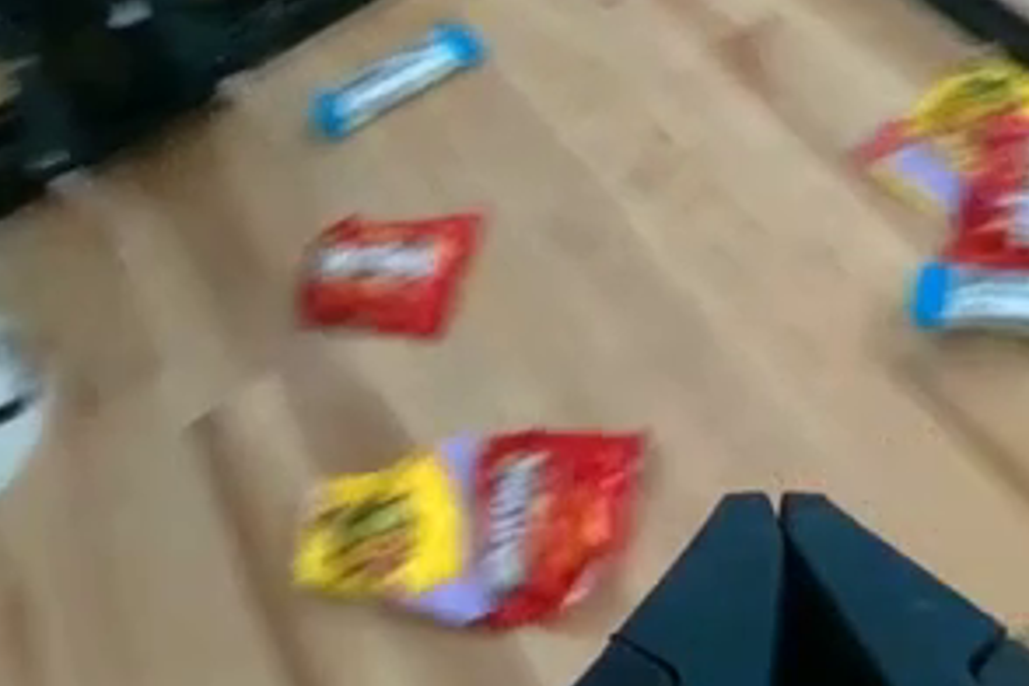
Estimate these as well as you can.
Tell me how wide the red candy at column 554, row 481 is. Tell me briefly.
6.0 cm, roughly.
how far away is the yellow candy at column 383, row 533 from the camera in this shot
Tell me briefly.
Around 45.1 cm.
